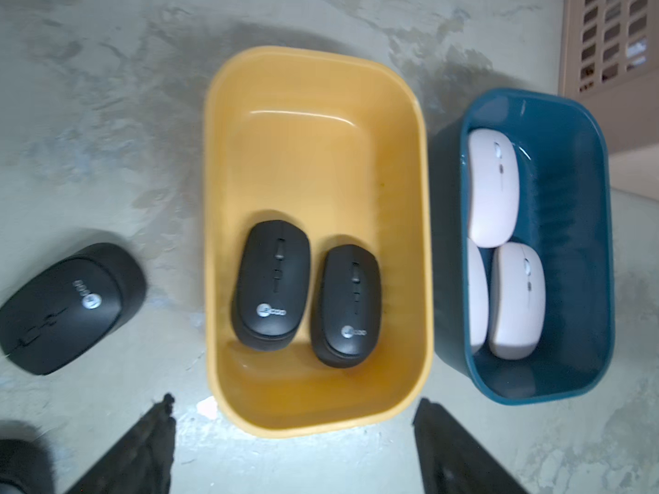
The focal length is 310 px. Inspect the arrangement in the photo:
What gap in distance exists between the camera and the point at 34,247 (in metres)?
0.205

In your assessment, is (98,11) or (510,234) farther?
(510,234)

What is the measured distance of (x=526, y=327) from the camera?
0.320 m

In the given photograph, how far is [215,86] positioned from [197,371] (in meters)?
0.199

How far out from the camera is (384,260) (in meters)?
0.286

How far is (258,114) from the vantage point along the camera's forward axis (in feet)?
0.843

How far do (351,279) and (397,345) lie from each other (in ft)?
0.214

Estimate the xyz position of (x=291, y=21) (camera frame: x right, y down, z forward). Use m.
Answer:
(-0.036, -0.190, 0.275)

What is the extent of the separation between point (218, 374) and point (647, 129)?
1.375 feet

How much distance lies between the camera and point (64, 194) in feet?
0.698

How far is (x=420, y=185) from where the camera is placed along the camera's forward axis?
24.4 centimetres

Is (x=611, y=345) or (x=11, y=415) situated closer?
(x=11, y=415)

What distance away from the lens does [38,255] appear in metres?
0.206

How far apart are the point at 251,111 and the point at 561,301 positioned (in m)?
0.351

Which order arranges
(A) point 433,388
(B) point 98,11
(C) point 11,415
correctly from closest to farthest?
(C) point 11,415
(B) point 98,11
(A) point 433,388

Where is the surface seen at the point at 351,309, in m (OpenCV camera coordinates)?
(0.016, 0.048, 0.256)

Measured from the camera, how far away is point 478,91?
1.129 ft

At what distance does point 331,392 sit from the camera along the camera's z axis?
25.1 cm

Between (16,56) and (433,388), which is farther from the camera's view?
(433,388)

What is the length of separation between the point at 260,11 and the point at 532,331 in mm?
377

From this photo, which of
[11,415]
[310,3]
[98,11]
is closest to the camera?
[11,415]

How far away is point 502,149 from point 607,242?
12.2 cm

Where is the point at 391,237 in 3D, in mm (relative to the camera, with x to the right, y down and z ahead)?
(53, -8, 278)
